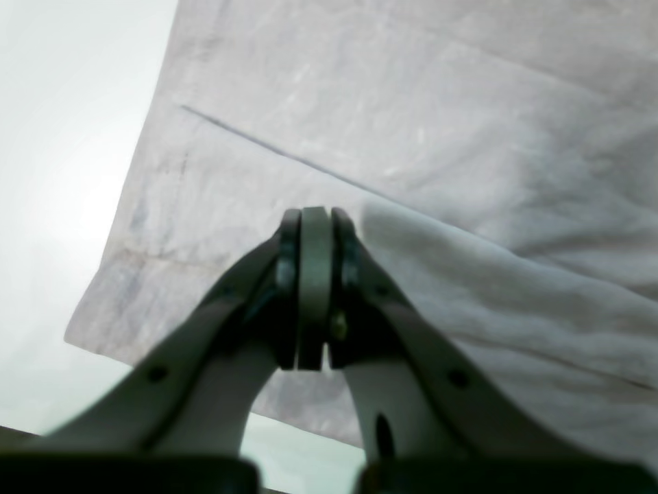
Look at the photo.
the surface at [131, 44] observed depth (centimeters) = 19.0
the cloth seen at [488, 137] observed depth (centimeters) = 19.8
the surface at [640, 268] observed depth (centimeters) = 20.6
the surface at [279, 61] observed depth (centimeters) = 19.3
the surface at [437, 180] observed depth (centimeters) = 20.0
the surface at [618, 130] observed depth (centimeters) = 19.7
